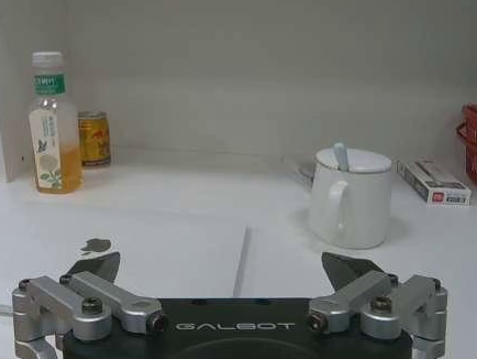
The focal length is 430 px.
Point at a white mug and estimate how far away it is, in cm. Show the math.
Location: (350, 199)
Edge pixels: (345, 247), (357, 149)
Apparent span = sqrt((357 - 345)^2 + (247 - 149)^2) = 99 px
Actual span ≈ 11.5 cm
Depth = focal length * actual span / apparent span = 430 * 11.5 / 99 = 49.9 cm
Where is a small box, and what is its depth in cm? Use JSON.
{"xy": [435, 185], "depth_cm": 61.7}
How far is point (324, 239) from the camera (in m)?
0.500
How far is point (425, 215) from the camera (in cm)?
57.2
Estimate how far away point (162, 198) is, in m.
0.626
